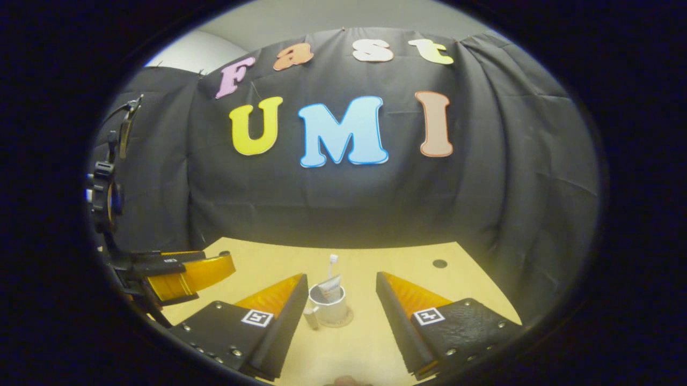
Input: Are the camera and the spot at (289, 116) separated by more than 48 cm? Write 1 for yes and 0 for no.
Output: 1
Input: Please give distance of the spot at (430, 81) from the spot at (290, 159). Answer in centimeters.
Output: 77.7 cm.
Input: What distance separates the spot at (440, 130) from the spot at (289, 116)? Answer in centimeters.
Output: 66.6 cm.
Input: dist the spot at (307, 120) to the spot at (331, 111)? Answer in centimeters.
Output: 11.3 cm.
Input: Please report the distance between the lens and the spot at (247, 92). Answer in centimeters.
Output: 65.9 cm.
